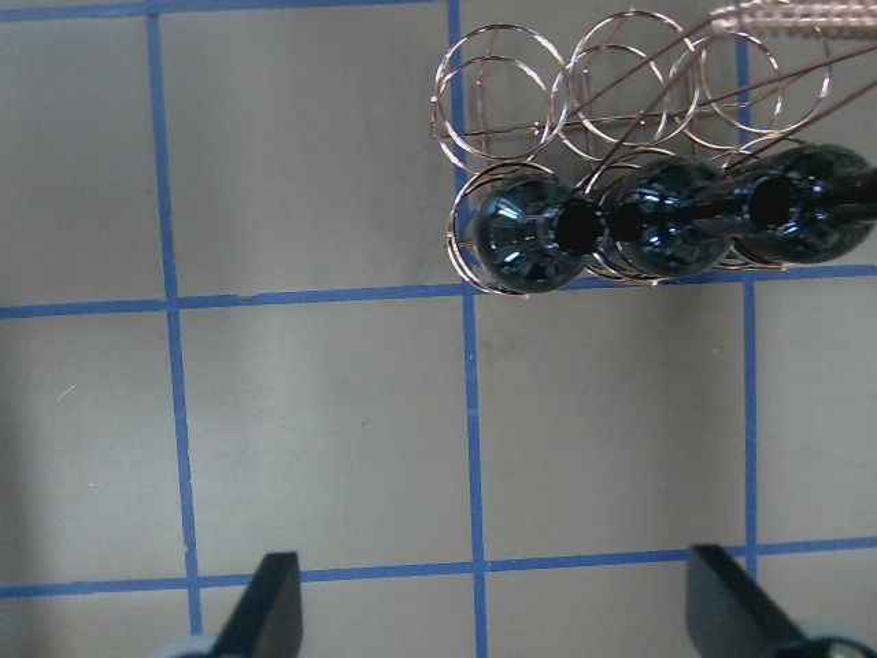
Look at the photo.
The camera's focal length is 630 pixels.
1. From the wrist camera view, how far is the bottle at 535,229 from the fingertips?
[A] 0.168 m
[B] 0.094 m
[A]
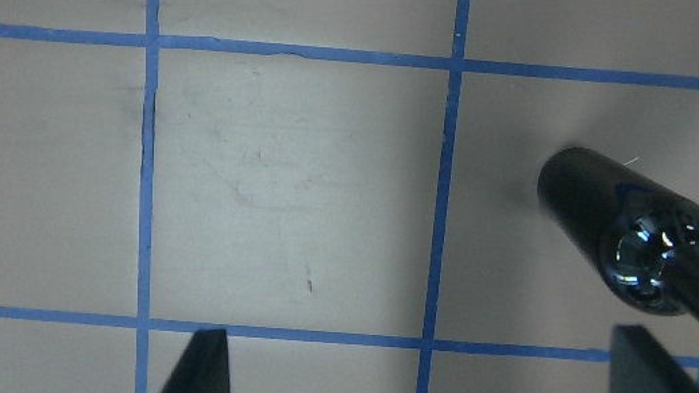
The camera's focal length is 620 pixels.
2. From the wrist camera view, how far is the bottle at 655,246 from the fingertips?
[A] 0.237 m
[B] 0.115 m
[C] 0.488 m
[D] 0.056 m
[A]
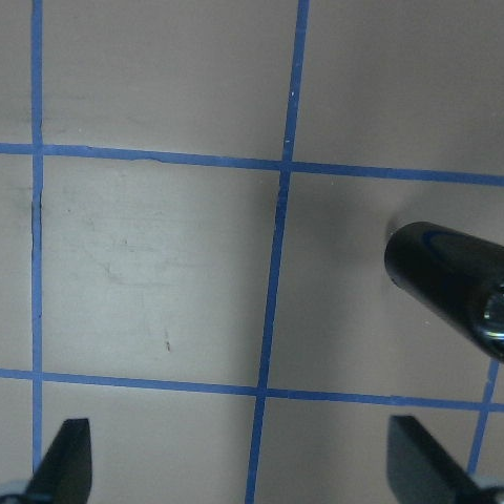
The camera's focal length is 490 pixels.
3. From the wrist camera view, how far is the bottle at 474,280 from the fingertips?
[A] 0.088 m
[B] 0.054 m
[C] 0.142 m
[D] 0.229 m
[D]
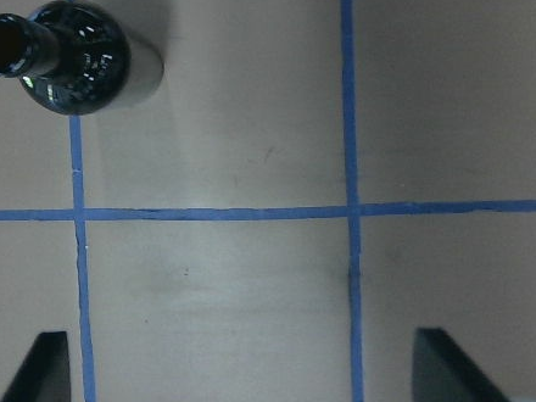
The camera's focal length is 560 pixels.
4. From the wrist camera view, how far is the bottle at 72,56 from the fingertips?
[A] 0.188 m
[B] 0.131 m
[A]
